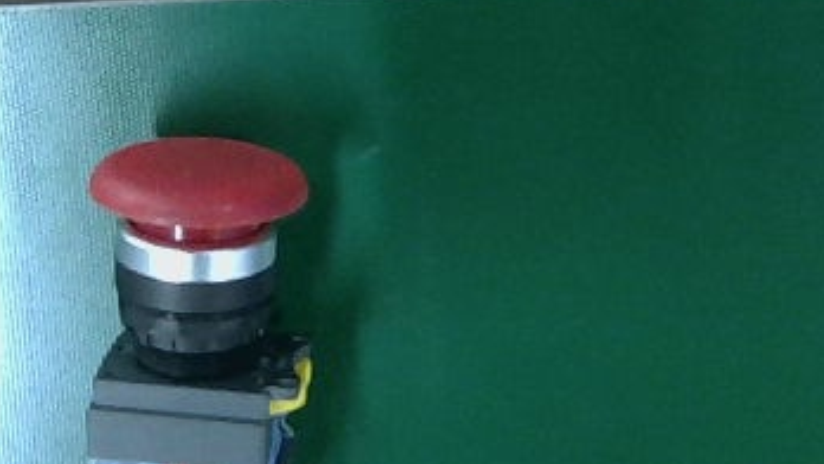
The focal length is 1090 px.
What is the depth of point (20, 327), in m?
0.223
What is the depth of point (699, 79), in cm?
20.3
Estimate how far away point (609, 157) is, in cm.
20.7
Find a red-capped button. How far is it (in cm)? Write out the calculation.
Location: (183, 190)
Edge pixels: (91, 192), (306, 192)
Apparent span = 306 - 91 = 215 px
True span ≈ 3.9 cm
Distance from the camera = focal length × true span / apparent span = 1090 × 3.9 / 215 = 19.8 cm
